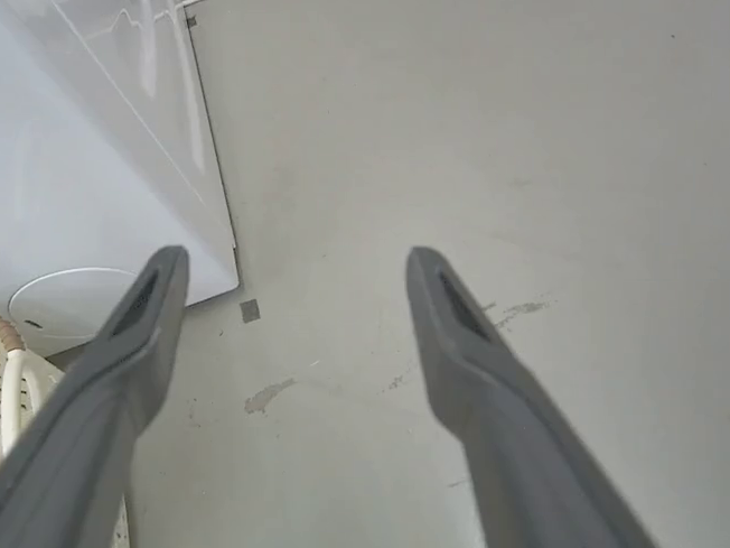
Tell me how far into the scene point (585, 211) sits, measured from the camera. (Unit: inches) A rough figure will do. about 19 in
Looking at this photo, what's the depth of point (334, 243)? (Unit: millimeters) about 511 mm
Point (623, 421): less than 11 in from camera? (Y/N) N
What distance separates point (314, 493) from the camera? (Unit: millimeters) about 420 mm
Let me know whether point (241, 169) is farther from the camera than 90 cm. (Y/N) N
